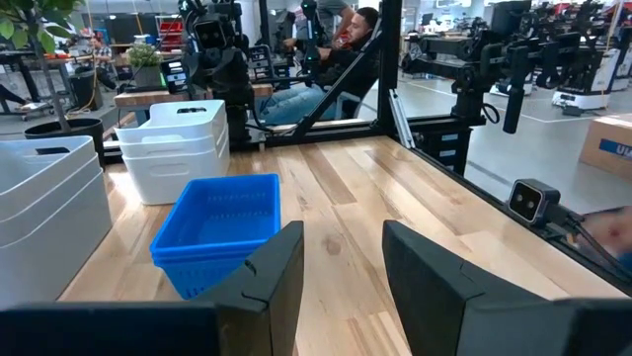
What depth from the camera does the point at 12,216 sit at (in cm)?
27.7

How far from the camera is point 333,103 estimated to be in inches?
28.28

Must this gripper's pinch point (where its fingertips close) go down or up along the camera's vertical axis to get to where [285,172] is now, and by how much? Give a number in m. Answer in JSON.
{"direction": "up", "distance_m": 0.034}

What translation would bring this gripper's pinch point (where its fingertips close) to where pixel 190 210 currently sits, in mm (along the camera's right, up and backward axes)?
(-162, -16, -269)

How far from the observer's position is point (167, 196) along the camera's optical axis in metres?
0.485

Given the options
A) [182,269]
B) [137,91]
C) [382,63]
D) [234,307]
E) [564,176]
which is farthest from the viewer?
[564,176]

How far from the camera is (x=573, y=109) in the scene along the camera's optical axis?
3632 millimetres

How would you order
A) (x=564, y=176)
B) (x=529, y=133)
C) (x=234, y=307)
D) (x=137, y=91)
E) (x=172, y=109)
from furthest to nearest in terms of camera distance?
(x=529, y=133), (x=564, y=176), (x=137, y=91), (x=172, y=109), (x=234, y=307)

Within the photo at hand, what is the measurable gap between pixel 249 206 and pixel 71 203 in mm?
197

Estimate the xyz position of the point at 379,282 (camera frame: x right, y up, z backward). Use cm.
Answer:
(6.1, -10.1, -31.9)

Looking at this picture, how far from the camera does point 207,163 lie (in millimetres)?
476

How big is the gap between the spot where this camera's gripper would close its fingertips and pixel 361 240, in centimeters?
28.2

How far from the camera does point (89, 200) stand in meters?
0.387

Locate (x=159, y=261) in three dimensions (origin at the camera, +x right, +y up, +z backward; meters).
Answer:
(-0.139, -0.070, -0.277)

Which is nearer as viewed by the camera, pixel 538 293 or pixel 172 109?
pixel 538 293

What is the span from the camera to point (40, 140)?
1.324 ft

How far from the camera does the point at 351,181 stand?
21.12 inches

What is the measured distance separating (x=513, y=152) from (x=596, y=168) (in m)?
0.571

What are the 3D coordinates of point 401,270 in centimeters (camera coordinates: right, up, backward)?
(2.3, -2.5, -8.8)

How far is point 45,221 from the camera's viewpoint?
1.026ft

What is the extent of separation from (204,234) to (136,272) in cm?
8.3

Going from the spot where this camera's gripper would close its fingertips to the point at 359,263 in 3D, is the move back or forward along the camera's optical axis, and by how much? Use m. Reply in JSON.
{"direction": "forward", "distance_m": 0.236}

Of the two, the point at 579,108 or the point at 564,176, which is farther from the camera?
the point at 579,108

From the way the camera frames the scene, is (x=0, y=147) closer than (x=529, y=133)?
Yes

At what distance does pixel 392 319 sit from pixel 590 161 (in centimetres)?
308.3

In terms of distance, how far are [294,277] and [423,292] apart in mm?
31
